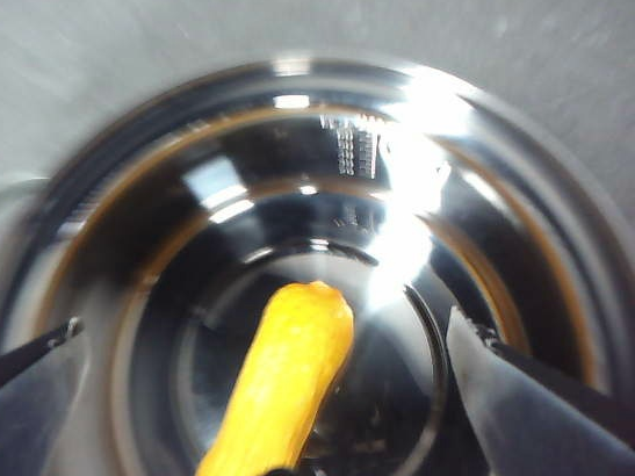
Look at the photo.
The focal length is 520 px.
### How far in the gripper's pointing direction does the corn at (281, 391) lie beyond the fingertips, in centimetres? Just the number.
5.7

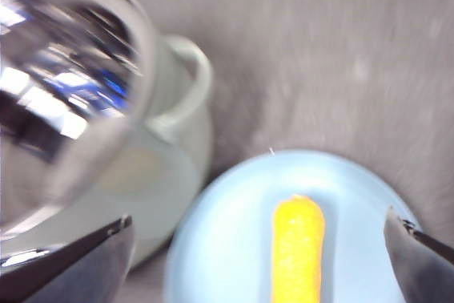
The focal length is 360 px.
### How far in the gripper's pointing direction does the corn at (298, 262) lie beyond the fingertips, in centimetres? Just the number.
9.9

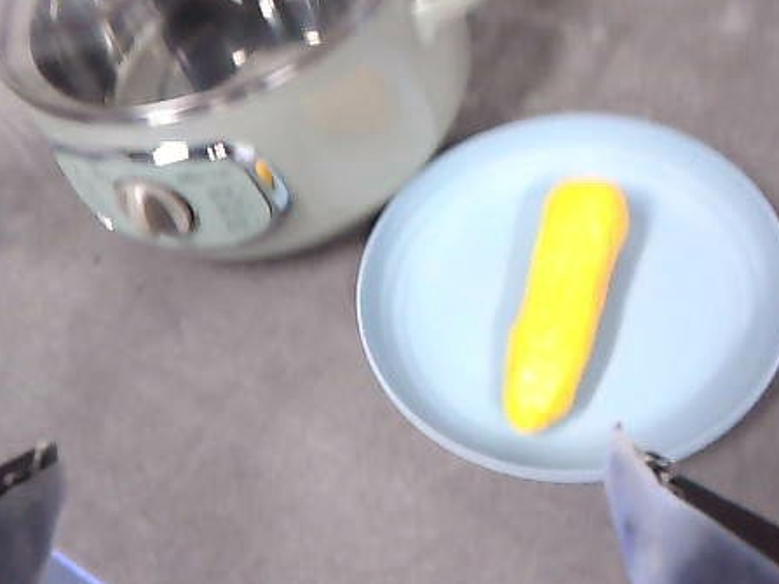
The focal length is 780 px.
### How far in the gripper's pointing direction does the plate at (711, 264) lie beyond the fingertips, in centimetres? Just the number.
24.4

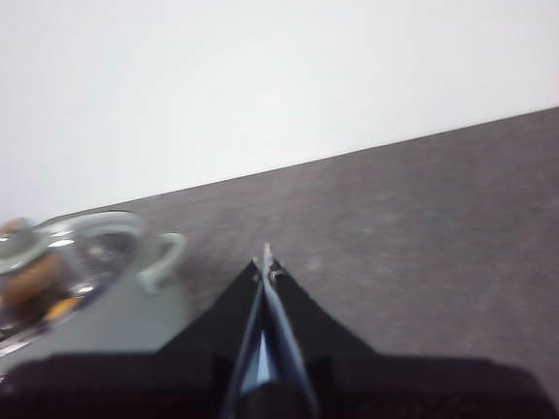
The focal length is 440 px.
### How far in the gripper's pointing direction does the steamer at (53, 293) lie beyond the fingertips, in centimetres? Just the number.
29.1

